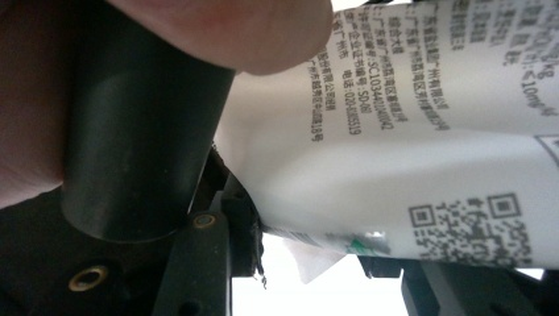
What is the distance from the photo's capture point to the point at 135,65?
5.4cm

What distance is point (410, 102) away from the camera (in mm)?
73

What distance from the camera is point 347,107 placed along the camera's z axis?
0.076 meters

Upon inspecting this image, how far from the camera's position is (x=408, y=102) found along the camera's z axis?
0.242 ft

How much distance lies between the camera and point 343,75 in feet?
0.252

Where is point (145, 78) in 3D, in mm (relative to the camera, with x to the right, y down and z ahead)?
(-26, -15, 55)

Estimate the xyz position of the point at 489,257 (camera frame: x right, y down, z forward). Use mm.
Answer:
(42, 20, 56)

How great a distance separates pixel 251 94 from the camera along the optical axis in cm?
8.5

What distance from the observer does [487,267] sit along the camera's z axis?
0.058m

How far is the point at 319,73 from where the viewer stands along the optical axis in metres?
0.079

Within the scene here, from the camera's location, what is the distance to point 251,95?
0.085m
